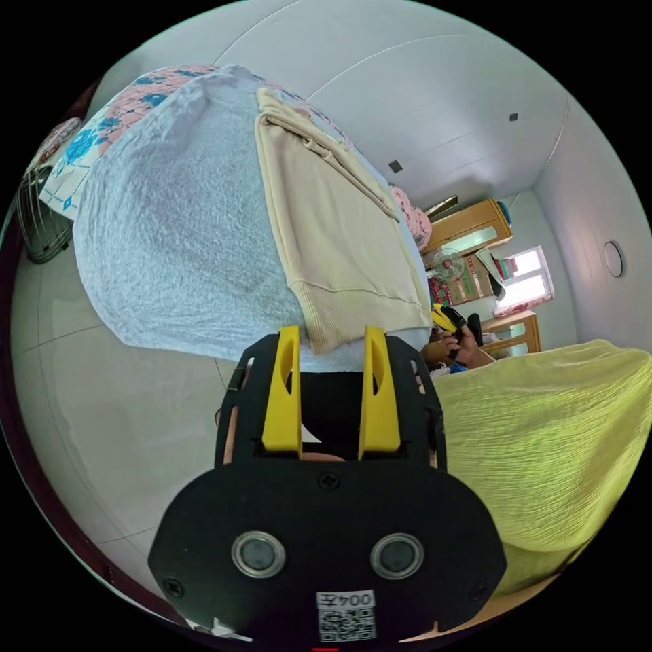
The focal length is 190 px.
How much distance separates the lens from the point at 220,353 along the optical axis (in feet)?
0.718

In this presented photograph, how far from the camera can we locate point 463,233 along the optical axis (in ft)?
7.778

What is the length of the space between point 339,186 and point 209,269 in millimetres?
445

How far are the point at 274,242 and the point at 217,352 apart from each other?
15.8 cm

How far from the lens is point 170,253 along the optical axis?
0.426 feet

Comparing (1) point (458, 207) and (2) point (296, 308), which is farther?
(1) point (458, 207)

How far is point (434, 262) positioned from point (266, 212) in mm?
3015

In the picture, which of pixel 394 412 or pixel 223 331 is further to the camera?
pixel 223 331

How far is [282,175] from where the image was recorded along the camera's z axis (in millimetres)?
258

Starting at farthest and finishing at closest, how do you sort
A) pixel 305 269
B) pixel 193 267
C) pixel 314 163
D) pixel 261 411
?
pixel 314 163
pixel 305 269
pixel 193 267
pixel 261 411

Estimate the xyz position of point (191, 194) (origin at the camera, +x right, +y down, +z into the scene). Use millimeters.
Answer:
(-153, -152, 147)

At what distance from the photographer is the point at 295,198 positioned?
0.887 ft

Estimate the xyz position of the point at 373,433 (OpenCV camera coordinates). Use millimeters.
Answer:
(17, 38, 64)

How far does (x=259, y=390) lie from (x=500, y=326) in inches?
145.29

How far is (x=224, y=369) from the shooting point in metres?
1.055

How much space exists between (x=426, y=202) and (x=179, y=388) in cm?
342.0

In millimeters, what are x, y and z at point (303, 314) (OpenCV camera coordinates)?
(-29, -19, 224)

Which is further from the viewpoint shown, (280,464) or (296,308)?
(296,308)

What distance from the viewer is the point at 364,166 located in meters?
0.764

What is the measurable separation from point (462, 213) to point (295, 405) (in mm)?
3658

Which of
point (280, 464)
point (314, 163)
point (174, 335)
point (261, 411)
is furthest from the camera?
point (314, 163)

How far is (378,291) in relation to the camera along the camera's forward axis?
0.384m

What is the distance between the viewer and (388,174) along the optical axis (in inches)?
61.34
